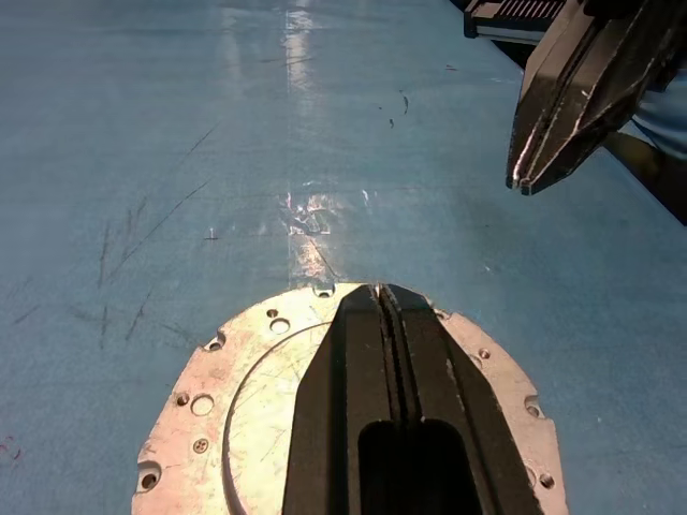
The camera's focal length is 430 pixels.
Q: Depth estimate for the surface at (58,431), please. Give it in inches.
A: Close to 5.3 in.
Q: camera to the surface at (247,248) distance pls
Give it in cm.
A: 19.5 cm from the camera.
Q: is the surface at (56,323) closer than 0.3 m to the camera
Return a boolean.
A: True
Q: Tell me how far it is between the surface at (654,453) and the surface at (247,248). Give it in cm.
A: About 16.8 cm.
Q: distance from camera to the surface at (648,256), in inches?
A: Roughly 7.5 in.
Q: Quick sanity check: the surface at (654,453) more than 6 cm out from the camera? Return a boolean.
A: True
